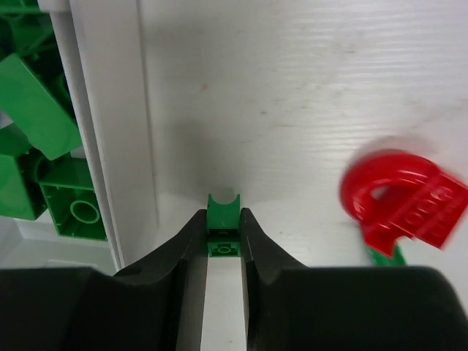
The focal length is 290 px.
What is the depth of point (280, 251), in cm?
9.0
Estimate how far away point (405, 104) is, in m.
0.123
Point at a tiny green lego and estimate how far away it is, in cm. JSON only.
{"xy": [223, 208], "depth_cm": 13.9}
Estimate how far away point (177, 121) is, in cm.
13.3
